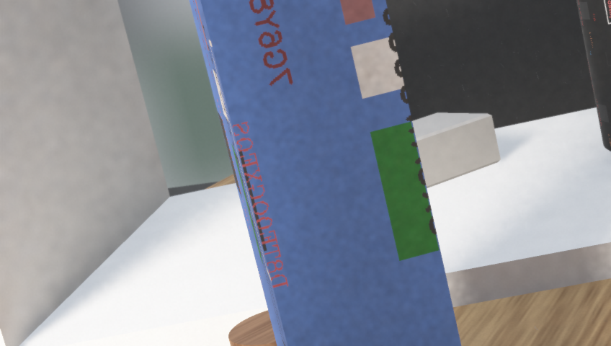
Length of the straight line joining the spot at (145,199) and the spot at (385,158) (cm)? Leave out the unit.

46.2

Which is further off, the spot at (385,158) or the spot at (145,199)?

spot at (145,199)

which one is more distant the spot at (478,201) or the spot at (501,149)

spot at (501,149)

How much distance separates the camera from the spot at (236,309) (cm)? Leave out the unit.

44.2

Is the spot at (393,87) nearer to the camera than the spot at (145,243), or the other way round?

spot at (393,87)

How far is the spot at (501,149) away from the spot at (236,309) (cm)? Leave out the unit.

24.6

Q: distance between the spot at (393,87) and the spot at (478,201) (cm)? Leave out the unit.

29.9

